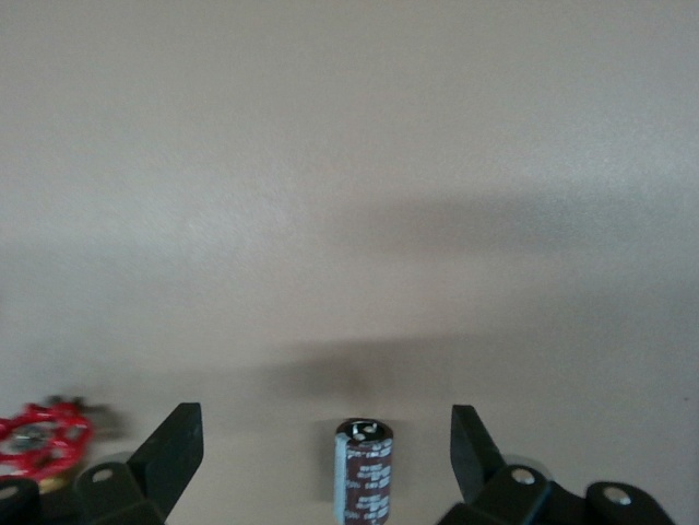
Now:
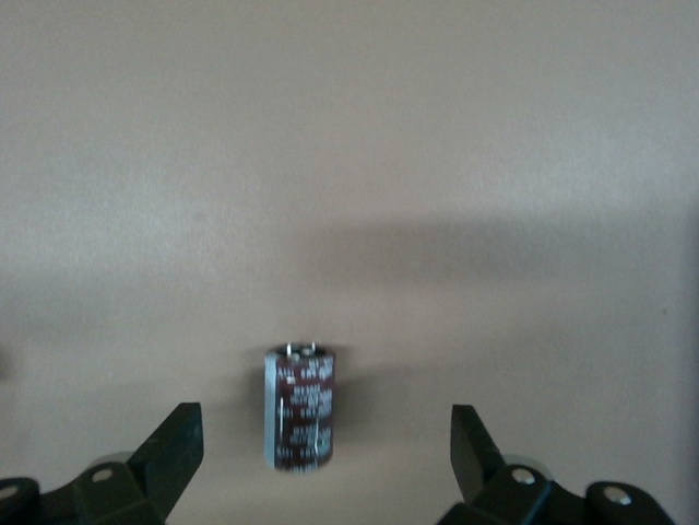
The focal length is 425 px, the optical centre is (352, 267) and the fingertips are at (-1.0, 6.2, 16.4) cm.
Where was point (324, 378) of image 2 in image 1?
[385, 457]
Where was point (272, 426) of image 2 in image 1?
[342, 493]
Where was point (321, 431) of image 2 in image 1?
[382, 499]
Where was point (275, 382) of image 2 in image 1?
[345, 460]
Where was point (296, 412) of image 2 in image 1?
[361, 484]
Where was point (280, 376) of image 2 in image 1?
[349, 456]
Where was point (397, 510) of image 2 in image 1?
out of view
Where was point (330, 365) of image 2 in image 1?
[389, 446]
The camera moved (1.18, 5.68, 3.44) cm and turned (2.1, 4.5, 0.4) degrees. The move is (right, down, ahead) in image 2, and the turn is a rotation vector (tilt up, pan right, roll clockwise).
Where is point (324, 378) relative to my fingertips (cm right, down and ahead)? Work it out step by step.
Match in image 1: (385, 457)
Lens distortion: small
Without the rotation = (385, 457) rotated by (-2.1, -4.5, -0.4) degrees = (353, 475)
Disparity in y = 475 − 378 = 97 px
Pixels from centre = 475 − 267 = 208 px
Depth = (focal length × move down − pixels from centre × move ahead) ÷ disparity = (425 × 5.68 − 208 × 3.44) ÷ 97 = (2414 − 715.52) ÷ 97 = 1698.48 ÷ 97 = 17.5 cm
Right of the camera = (x − centre x) × depth ÷ focal length = (324 − 352) × 17.5 ÷ 425 = -1.2 cm
Down from the camera = (y − centre y) × depth ÷ focal length = (378 − 267) × 17.5 ÷ 425 = 4.6 cm
From the fingertips = (right, down, depth) − fingertips = (-1.2, 4.6, 17.5) − (-1.0, 6.2, 16.4) = (-0.2, -1.6, 1.1) cm
If I closed now, would that point be between the fingertips? maybe
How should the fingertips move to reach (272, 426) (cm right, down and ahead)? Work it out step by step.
Match in image 1: (342, 493)
Lens distortion: small
Without the rotation = (342, 493) rotated by (-2.1, -4.5, -0.4) degrees = (310, 515)
Disparity in y = 515 − 426 = 89 px
Pixels from centre = 515 − 267 = 248 px
Depth = (focal length × move down − pixels from centre × move ahead) ÷ disparity = (425 × 5.68 − 248 × 3.44) ÷ 89 = (2414 − 853.12) ÷ 89 = 1560.88 ÷ 89 = 17.5 cm
Right of the camera = (x − centre x) × depth ÷ focal length = (272 − 352) × 17.5 ÷ 425 = -3.3 cm
Down from the camera = (y − centre y) × depth ÷ focal length = (426 − 267) × 17.5 ÷ 425 = 6.5 cm
From the fingertips = (right, down, depth) − fingertips = (-3.3, 6.5, 17.5) − (-1.0, 6.2, 16.4) = (-2.3, 0.3, 1.1) cm
If I closed now, would that point be between the fingertips? maybe
